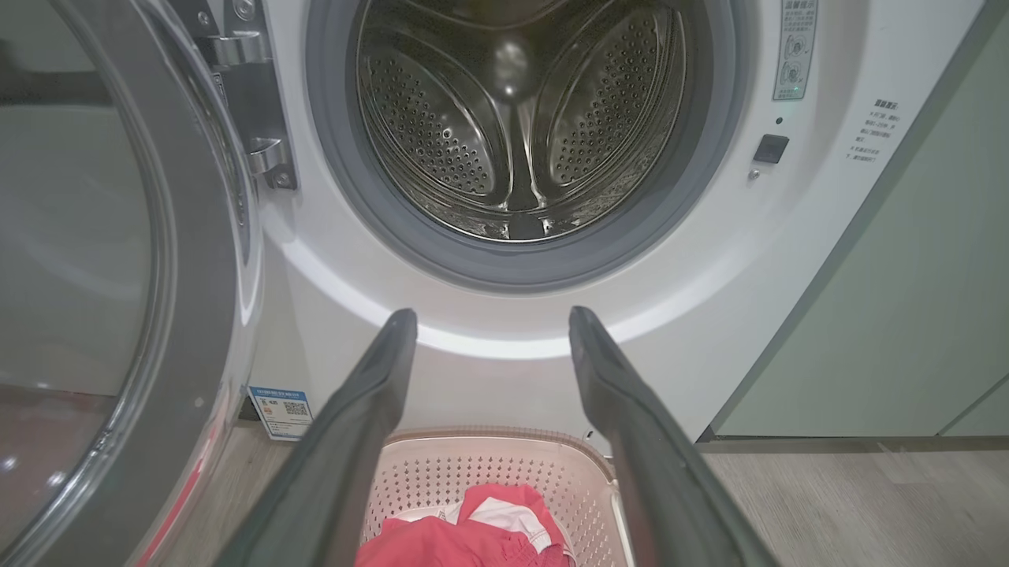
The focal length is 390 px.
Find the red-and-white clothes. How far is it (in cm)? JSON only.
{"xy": [474, 536], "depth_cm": 40.3}
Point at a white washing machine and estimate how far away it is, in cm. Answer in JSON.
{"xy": [489, 362], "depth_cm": 44.5}
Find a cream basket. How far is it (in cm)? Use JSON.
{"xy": [489, 472], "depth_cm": 49.1}
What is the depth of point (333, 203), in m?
0.347
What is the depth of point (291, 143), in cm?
31.1
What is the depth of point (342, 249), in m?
0.374
